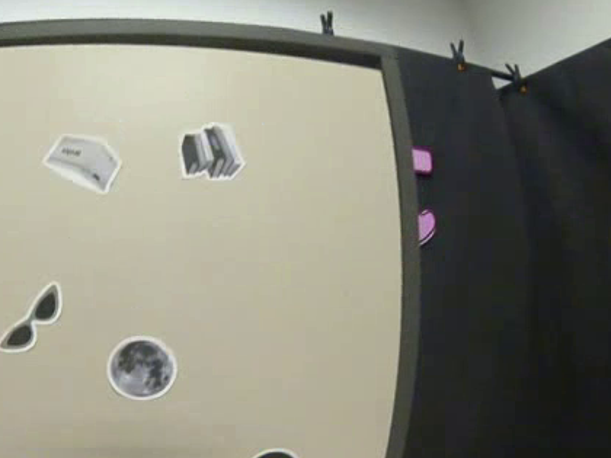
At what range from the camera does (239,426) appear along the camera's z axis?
0.29 meters

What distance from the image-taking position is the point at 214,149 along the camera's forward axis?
320mm

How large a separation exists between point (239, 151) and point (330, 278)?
0.12 meters

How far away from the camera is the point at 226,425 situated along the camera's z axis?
290 mm

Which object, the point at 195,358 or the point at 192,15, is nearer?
the point at 195,358

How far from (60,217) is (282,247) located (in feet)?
0.51

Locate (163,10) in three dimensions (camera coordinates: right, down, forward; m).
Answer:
(-0.398, -0.820, 1.320)

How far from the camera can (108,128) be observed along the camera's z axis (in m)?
0.30

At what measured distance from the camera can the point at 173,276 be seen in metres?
0.29

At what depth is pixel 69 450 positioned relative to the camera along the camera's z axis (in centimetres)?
24.9

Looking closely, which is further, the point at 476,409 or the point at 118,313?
the point at 476,409

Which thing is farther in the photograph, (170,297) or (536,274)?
(536,274)

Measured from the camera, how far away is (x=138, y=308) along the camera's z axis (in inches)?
11.13

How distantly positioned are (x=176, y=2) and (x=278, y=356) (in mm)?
1456

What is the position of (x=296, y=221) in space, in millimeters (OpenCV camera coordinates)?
(-6, -6, 331)

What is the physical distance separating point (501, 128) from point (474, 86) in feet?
0.47

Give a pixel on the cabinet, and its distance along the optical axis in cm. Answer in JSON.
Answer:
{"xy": [157, 367], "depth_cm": 28.0}

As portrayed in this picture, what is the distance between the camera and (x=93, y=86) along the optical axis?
30.0cm
